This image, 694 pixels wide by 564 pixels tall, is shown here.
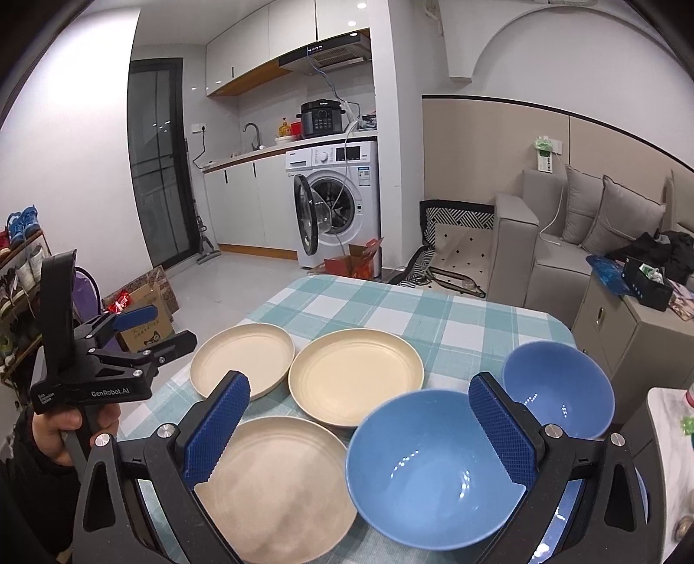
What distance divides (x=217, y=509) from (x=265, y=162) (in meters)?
2.012

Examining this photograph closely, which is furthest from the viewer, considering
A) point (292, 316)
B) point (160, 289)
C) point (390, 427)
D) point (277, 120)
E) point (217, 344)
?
point (277, 120)

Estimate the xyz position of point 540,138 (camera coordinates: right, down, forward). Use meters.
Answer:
(1.152, -1.030, 1.158)

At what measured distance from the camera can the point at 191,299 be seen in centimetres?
163.9

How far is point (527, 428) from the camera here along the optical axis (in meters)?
0.066

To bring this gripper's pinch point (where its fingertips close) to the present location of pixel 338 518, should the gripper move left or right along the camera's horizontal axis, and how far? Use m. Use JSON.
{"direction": "left", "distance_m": 0.021}

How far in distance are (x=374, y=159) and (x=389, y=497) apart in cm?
145.8

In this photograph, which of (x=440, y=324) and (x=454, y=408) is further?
(x=440, y=324)

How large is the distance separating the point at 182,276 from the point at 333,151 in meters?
1.706

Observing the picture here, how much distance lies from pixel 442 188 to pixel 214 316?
1.732 meters

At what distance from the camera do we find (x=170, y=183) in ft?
5.935

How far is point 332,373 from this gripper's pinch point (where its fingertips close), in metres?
0.294

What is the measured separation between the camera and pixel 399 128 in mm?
1168

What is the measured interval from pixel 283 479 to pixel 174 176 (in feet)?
8.608

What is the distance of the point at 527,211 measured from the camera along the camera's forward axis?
41.43 inches

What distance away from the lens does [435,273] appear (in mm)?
1666

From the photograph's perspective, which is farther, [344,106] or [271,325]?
[344,106]

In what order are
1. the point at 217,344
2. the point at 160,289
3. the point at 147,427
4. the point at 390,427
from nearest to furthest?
1. the point at 390,427
2. the point at 147,427
3. the point at 217,344
4. the point at 160,289

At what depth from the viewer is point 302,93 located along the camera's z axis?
1776 millimetres

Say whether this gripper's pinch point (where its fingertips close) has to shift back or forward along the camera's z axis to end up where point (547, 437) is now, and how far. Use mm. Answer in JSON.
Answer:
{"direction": "back", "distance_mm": 69}

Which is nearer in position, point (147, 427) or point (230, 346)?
point (147, 427)

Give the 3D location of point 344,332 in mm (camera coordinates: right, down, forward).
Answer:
(-25, 56, 459)

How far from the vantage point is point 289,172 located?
1.524 meters

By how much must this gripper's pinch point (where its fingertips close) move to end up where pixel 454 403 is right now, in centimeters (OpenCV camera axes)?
(10.1, 7.3, 12.8)

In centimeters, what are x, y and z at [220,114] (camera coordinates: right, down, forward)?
(-140.9, -189.9, 194.8)

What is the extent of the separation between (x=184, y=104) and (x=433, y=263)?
2.688 metres

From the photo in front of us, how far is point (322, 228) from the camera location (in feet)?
4.751
